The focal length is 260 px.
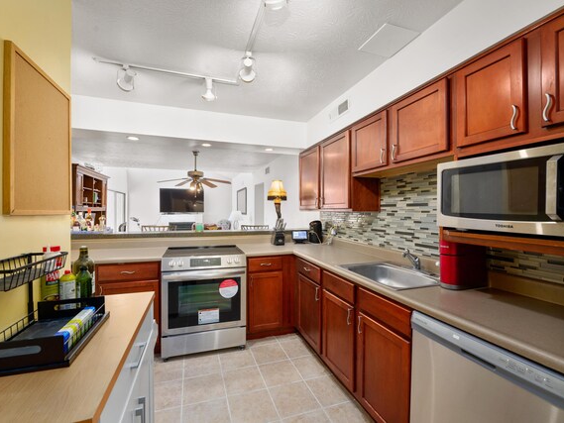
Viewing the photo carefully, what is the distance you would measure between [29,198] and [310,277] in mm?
1923

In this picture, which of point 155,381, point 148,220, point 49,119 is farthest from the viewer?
point 148,220

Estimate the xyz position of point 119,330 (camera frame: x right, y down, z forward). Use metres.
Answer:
(-0.58, 0.42, 0.92)

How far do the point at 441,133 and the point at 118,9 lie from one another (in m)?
1.91

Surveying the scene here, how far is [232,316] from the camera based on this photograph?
243 centimetres

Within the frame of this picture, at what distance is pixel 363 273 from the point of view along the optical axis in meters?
2.07

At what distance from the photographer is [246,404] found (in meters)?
1.76

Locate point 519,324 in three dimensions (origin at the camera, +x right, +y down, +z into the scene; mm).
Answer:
(896, 426, 1023)

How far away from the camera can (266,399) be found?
1802mm

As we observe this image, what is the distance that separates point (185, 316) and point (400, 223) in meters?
1.99

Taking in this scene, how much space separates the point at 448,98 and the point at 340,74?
959 millimetres

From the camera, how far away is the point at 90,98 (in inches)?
96.6

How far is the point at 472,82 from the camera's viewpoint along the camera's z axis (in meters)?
1.34

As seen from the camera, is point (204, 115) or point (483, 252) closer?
point (483, 252)

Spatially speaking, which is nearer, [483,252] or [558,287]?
[558,287]

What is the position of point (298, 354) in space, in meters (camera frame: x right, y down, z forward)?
(0.15, 1.28, 2.37)

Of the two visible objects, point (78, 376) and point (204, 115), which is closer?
point (78, 376)

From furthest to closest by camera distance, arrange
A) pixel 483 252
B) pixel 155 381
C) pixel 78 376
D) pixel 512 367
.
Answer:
pixel 155 381 > pixel 483 252 > pixel 512 367 > pixel 78 376

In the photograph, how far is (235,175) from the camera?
849cm

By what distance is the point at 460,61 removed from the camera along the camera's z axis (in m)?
1.40

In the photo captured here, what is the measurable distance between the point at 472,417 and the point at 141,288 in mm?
2285

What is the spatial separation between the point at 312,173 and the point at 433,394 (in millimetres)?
2257

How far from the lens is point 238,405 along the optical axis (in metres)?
1.74
